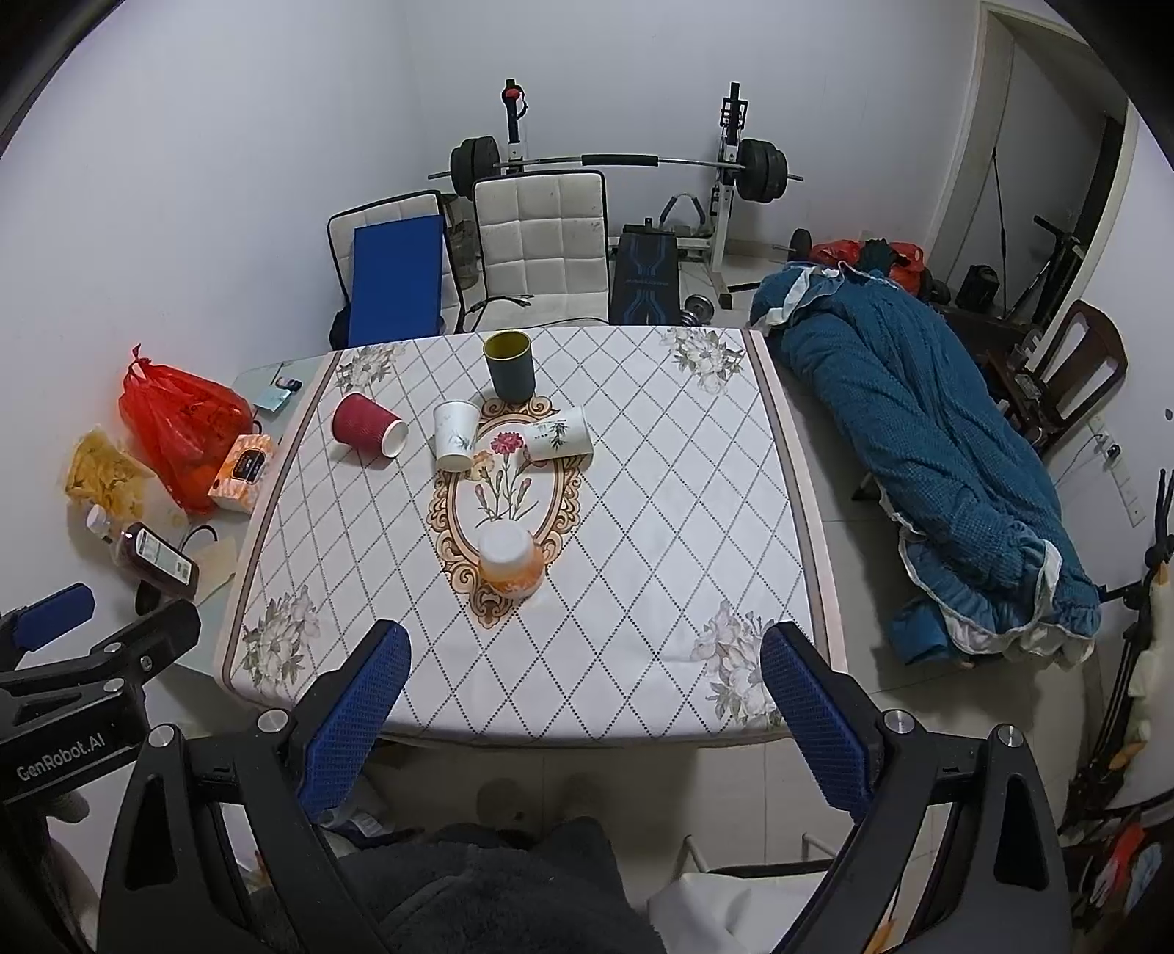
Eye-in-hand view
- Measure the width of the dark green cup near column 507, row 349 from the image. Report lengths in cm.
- 7cm
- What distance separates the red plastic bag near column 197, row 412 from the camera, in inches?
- 23in
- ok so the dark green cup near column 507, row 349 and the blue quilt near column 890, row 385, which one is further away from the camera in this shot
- the blue quilt
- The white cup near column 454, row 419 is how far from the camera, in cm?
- 63cm
